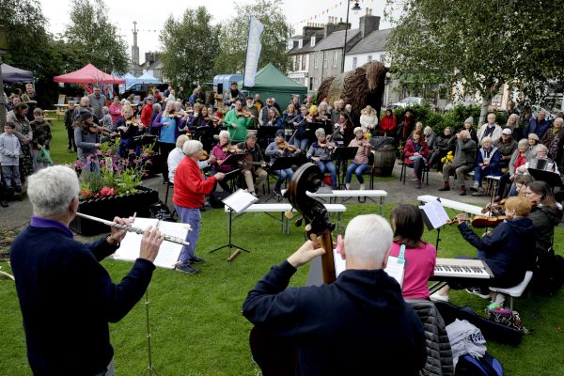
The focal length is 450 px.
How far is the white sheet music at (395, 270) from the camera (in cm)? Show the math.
Endpoints: (402, 259), (402, 287)
Real span ≈ 23.2 cm
Span in pixels = 287 - 259 = 28 px
Distance = focal length · real span / span in pixels = 450 · 23.2 / 28 = 372.9 cm
